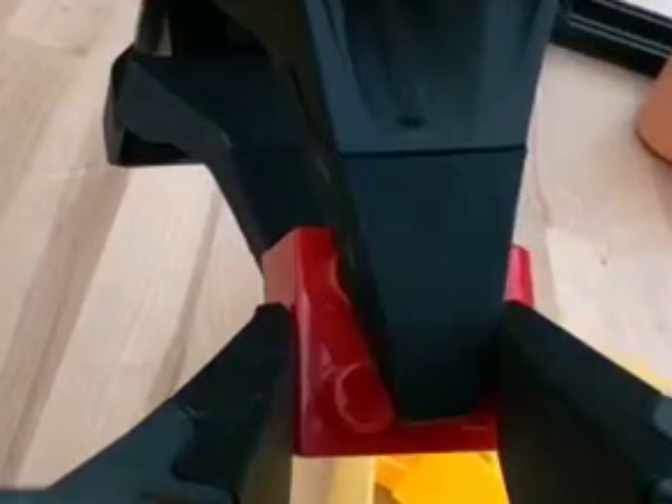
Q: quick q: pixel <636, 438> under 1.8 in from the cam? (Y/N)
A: N
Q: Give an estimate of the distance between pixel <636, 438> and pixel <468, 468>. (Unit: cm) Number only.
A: 21.5
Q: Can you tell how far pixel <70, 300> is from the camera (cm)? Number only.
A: 30.6
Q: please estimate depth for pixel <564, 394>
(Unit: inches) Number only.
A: 3.0
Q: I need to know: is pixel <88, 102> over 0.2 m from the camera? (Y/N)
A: Y
